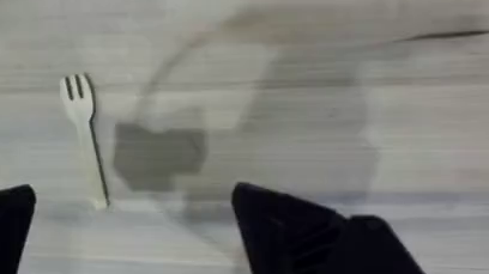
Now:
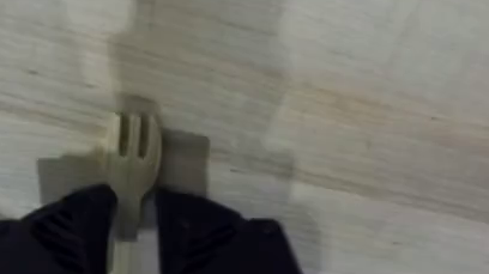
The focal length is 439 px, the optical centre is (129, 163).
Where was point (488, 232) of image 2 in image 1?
[316, 94]
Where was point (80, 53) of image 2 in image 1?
[39, 51]
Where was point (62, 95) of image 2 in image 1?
[36, 75]
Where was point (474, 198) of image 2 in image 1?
[291, 72]
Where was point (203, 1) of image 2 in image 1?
[87, 8]
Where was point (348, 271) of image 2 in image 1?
[236, 146]
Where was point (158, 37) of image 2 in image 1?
[73, 32]
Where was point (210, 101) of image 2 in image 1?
[109, 57]
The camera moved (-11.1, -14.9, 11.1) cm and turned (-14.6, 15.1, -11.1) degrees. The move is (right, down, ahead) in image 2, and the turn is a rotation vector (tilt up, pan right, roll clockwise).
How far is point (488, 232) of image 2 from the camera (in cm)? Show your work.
In image 1: (316, 94)
Lens distortion: small
With the camera's turn undone = (316, 94) rotated by (14.6, -15.1, 11.1) degrees = (218, 10)
Shift in x = 218 - 488 = -270 px
Pixels from centre = 218 - 129 = 89 px
Depth = (focal length * move right - pixels from centre * move ahead) / shift = (439 * (-11.1) - 89 * 11.1) / (-270) = (-4872.9 - 987.9) / (-270) = -5860.8 / (-270) = 21.7 cm
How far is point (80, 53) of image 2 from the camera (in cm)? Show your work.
In image 1: (39, 51)
Lens distortion: small
With the camera's turn undone = (39, 51) rotated by (14.6, -15.1, 11.1) degrees = (-69, -130)
Shift in y = -130 - 53 = -183 px
Pixels from centre = -130 - 163 = -293 px
Depth = (focal length * move down - pixels from centre * move ahead) / shift = (439 * (-14.9) - (-293) * 11.1) / (-183) = (-6541.1 - (-3252.3)) / (-183) = -3288.8 / (-183) = 18.0 cm
